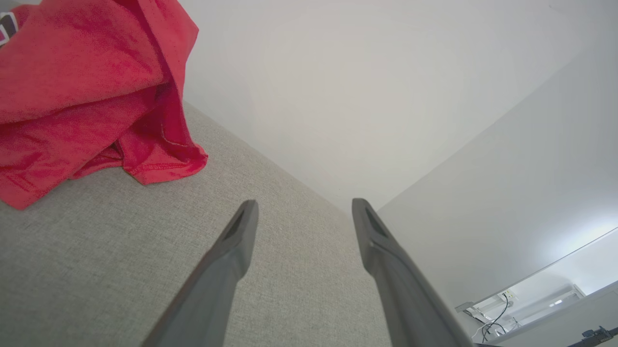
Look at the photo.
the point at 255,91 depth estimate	56.8 cm.
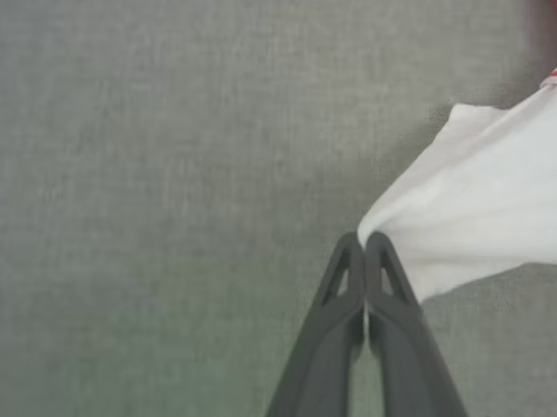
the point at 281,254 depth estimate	15.9 cm.
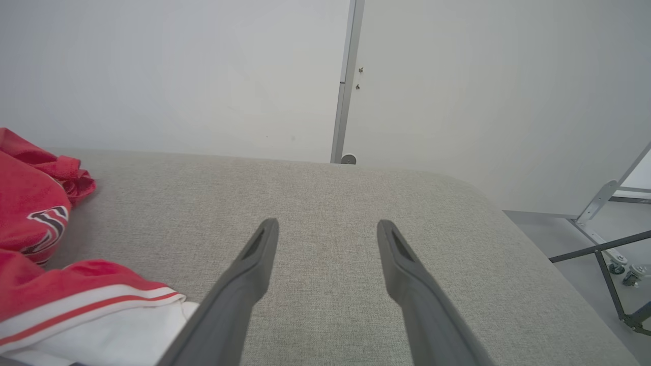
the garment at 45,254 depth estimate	17.7 cm.
